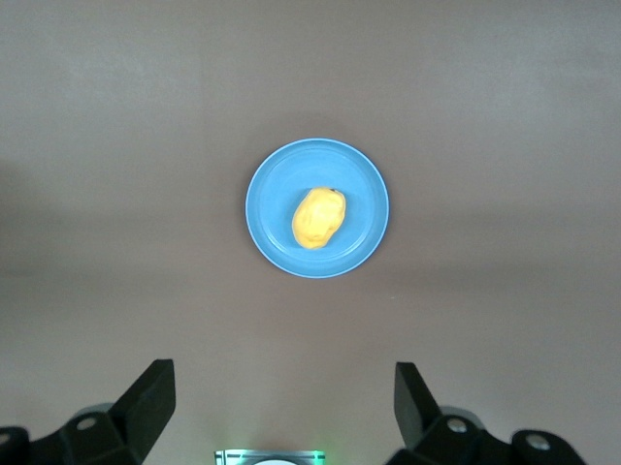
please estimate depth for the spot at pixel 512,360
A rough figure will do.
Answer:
Around 61 centimeters
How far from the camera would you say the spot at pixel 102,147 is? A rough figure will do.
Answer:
Around 52 centimeters
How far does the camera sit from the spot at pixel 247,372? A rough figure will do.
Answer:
Around 62 centimeters
